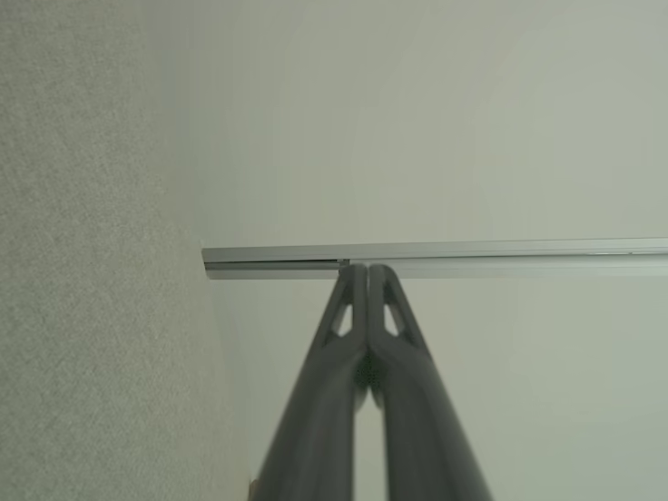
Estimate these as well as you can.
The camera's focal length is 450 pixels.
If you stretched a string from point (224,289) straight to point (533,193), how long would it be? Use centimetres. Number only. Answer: 50.5
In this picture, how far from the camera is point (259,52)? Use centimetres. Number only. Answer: 58.0
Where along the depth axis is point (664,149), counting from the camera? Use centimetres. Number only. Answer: 57.6
